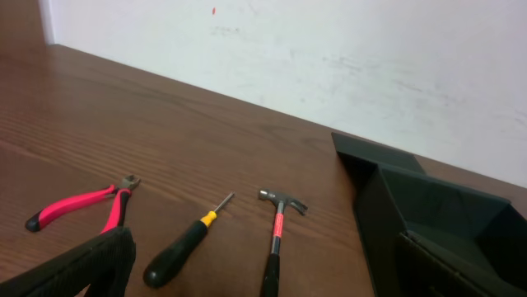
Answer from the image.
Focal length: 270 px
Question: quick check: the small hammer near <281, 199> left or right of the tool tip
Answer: right

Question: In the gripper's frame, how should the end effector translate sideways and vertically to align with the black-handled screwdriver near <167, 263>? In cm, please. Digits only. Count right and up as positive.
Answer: -8.7, -12.6

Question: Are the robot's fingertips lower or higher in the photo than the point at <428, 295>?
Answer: higher

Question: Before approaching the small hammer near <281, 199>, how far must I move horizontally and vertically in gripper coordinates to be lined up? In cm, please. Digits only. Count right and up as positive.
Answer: 2.2, -14.6

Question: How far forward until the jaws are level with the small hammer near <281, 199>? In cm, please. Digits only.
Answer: 22.1

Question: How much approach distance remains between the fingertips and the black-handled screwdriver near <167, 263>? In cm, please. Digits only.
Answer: 9.9

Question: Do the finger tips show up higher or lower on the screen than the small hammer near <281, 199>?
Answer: lower

